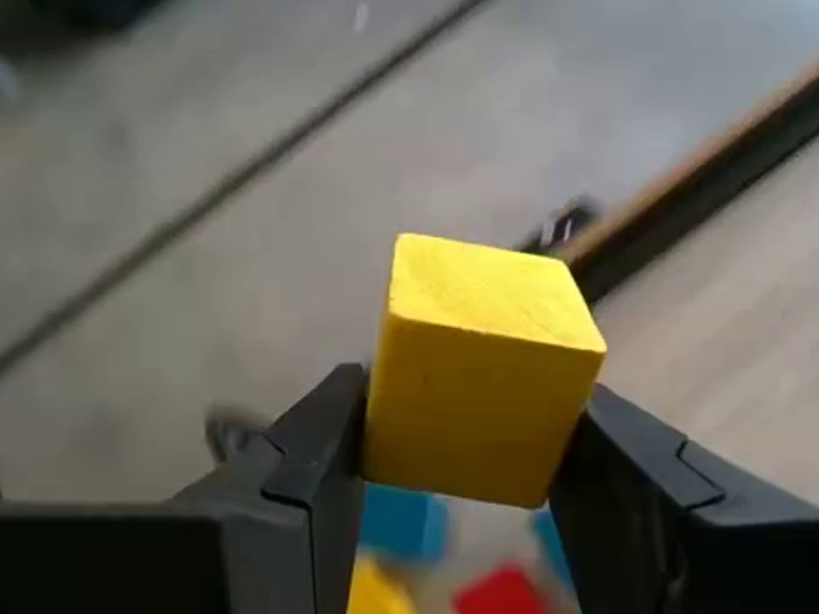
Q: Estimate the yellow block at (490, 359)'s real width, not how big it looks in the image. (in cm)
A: 3.0
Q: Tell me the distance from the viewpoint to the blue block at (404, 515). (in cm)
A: 24.3
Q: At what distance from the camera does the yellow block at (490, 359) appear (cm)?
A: 7.9
